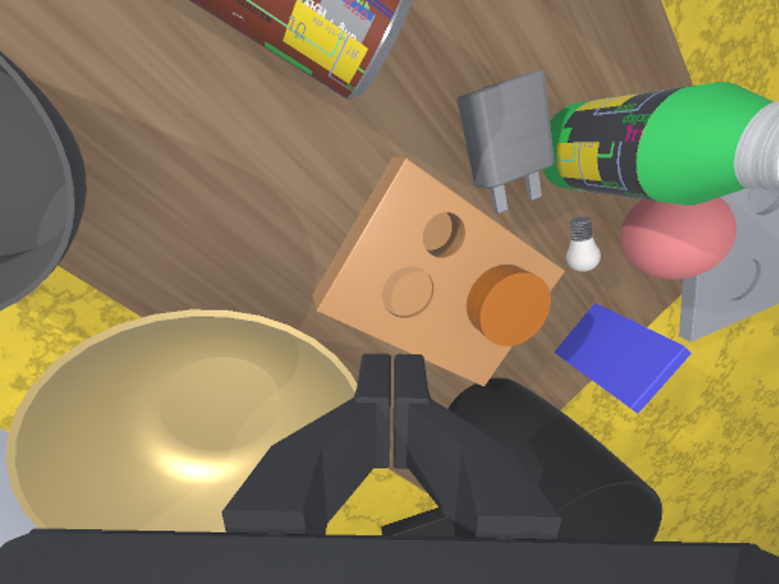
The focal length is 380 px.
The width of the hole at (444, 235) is 0.024 m.
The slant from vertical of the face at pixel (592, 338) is 0°.
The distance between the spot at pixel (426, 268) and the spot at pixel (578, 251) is 0.105 m.
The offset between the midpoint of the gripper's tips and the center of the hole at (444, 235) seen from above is 0.059 m.
